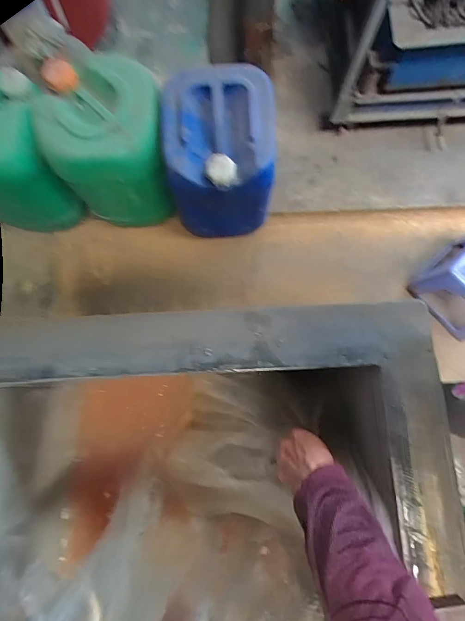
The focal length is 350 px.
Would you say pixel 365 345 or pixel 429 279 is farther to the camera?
pixel 429 279

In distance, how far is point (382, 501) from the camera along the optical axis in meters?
0.408

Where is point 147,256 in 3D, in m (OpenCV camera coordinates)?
(-0.294, -0.187, 1.204)

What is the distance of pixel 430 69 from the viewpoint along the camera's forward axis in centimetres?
110.5

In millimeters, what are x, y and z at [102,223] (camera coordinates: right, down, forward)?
(-425, -285, 1145)

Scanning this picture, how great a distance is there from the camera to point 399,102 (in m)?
1.281

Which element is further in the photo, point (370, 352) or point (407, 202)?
point (407, 202)

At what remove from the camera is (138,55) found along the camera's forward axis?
144.6 centimetres

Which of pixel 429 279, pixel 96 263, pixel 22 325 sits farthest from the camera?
pixel 96 263

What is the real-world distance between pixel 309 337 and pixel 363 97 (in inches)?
46.48

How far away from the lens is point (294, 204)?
1.205m

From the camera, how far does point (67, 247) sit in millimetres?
1164

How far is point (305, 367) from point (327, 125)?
1379 mm

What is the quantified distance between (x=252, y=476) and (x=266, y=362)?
230 millimetres

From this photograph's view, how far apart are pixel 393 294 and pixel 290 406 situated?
0.832 meters

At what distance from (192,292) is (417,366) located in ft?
2.925

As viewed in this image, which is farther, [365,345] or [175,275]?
[175,275]

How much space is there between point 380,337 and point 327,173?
95.9 cm

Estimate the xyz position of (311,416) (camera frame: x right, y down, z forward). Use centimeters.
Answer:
(12.7, 16.9, 55.9)

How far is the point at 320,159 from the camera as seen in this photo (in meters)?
1.211

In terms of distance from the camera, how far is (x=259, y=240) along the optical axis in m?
1.217

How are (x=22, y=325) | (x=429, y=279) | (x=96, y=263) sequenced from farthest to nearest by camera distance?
(x=96, y=263), (x=429, y=279), (x=22, y=325)

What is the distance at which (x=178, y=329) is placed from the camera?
410mm
